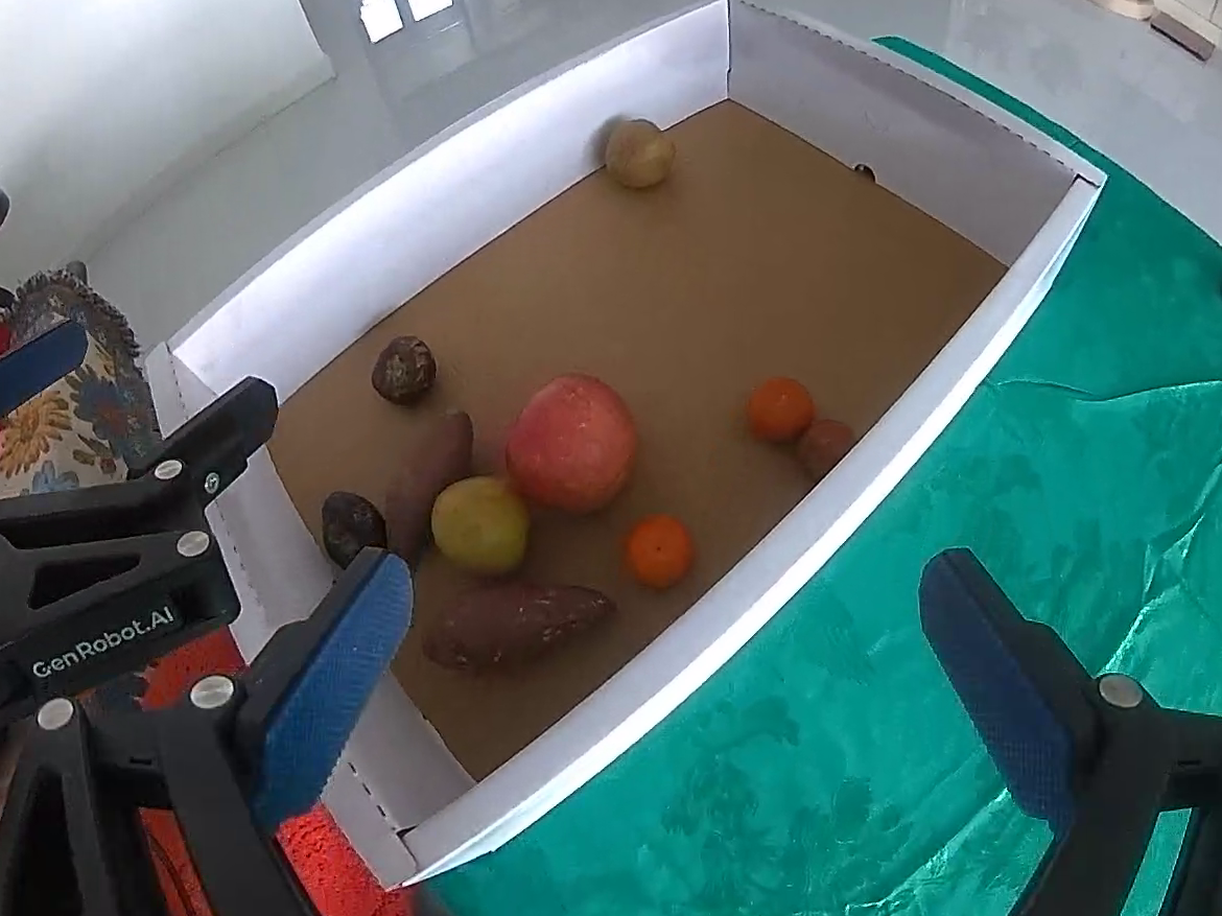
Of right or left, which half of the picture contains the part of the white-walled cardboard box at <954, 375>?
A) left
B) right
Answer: B
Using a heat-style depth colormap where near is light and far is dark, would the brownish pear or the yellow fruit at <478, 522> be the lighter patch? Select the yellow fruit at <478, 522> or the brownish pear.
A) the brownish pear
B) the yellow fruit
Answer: B
